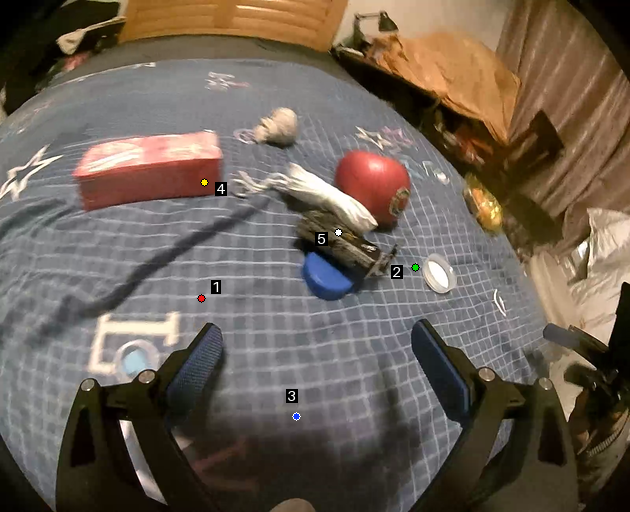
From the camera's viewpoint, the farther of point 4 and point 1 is point 4.
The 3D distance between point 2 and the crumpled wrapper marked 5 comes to 0.094m.
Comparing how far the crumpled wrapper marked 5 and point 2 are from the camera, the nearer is the crumpled wrapper marked 5.
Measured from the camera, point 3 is 0.110m away.
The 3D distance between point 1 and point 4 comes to 0.096m.
